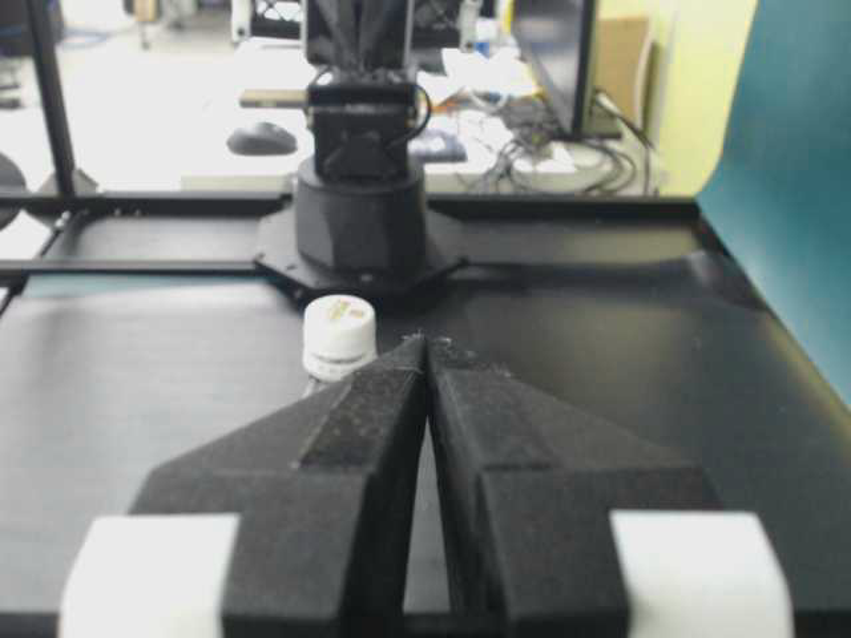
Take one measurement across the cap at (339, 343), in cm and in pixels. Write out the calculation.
Real size ≈ 3.3 cm
Opposite edges: (303, 344), (376, 342)
Apparent size = √((376 − 303)² + (344 − 342)²) = 73 px
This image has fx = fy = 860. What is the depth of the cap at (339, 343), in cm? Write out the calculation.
Distance = focal length × real size ÷ apparent size = 860 × 3.3 ÷ 73 = 38.9 cm
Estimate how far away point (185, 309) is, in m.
0.715
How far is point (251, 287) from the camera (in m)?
0.750
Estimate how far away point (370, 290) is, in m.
0.688
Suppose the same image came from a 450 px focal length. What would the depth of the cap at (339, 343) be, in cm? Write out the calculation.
Distance = focal length × real size ÷ apparent size = 450 × 3.3 ÷ 73 = 20.3 cm
